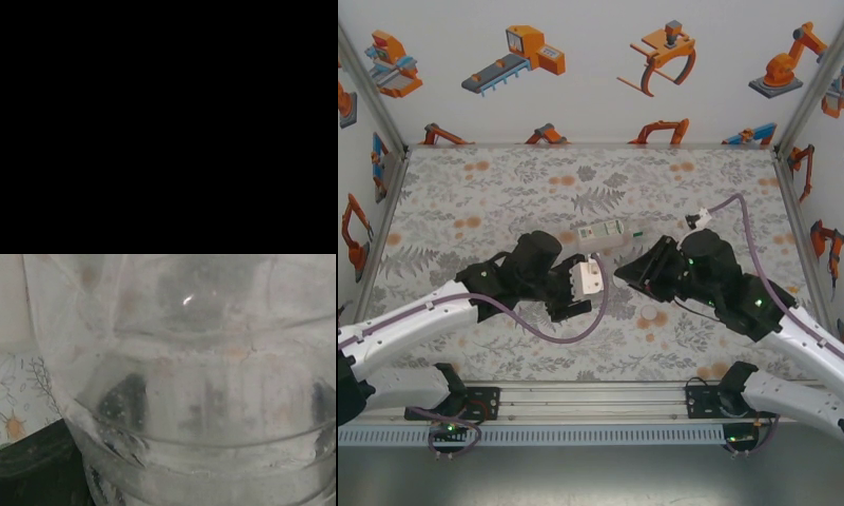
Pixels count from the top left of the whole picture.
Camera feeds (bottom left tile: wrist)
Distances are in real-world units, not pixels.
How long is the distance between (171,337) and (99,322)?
0.062 m

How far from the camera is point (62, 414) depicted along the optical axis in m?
0.345

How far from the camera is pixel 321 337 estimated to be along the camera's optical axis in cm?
29.4

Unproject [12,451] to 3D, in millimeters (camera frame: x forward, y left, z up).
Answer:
(92, 31, -14)

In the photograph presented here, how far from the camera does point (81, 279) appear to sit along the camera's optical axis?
1.158 ft

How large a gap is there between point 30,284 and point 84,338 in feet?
0.206

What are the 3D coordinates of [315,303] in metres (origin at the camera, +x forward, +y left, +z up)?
(0.296, -0.110, 0.057)

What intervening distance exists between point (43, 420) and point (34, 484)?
28.5 cm

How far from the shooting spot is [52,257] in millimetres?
354

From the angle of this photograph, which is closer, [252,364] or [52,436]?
[52,436]

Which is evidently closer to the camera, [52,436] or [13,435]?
[52,436]

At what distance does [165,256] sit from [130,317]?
0.188 feet

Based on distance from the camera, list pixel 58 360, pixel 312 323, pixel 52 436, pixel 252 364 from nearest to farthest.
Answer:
pixel 52 436, pixel 312 323, pixel 252 364, pixel 58 360

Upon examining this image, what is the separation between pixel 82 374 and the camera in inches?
13.82

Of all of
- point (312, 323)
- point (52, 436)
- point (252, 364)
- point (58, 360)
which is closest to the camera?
point (52, 436)

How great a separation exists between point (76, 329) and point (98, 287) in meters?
0.039

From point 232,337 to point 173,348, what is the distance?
0.048 meters

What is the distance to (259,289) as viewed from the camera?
12.35 inches

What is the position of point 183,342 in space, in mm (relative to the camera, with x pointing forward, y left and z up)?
(333, -13, 30)

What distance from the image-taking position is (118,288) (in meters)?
0.346

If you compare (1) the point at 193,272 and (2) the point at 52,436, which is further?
(1) the point at 193,272

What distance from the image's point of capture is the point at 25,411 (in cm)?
35.3

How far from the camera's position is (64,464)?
86 mm
